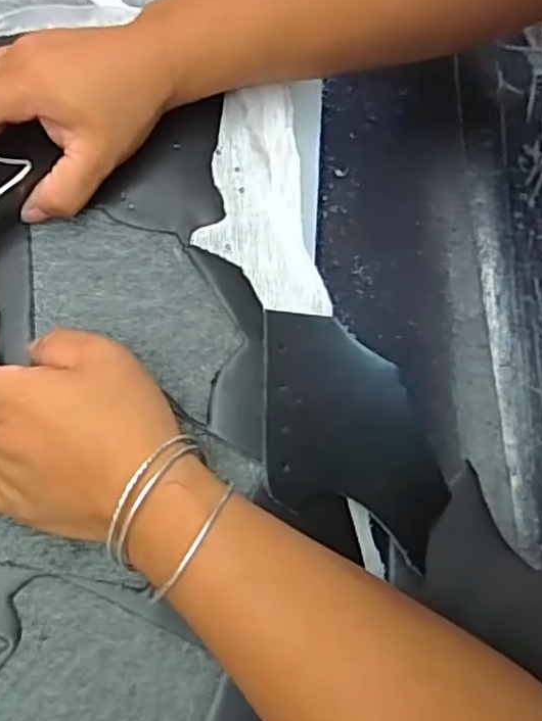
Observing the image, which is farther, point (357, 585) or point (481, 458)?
point (481, 458)

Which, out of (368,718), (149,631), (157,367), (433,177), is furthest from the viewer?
(433,177)

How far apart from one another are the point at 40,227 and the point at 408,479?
0.242 metres

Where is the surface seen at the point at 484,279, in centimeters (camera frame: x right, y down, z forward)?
(11.7, -4.7, 41.2)

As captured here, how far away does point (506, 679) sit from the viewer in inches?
10.67

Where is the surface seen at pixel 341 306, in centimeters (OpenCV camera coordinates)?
(3.7, -3.2, 40.9)

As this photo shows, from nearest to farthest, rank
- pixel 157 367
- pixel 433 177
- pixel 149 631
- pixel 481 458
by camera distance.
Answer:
1. pixel 149 631
2. pixel 157 367
3. pixel 481 458
4. pixel 433 177

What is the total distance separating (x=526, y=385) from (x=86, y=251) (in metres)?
0.251

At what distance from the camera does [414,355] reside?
0.405 meters

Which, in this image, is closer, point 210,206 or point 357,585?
point 357,585

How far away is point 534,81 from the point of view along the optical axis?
44.5 centimetres

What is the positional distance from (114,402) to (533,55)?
14.01 inches

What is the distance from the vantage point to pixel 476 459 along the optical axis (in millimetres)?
381

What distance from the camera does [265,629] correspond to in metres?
0.250

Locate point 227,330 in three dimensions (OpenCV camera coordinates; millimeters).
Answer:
(-26, -16, 356)

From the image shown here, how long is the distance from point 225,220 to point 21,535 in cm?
20.1

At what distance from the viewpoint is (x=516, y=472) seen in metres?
0.375

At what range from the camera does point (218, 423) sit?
13.24 inches

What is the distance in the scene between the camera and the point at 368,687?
0.801ft

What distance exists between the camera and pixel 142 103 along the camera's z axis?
34.3 cm

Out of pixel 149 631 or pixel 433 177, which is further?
pixel 433 177

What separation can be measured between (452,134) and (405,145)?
0.028m

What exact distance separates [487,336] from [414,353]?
40 mm
